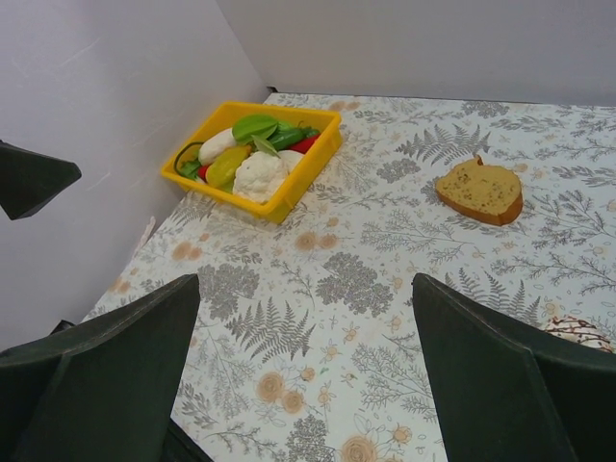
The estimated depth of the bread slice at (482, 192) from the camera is 0.526 m.
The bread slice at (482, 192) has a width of 0.113 m.
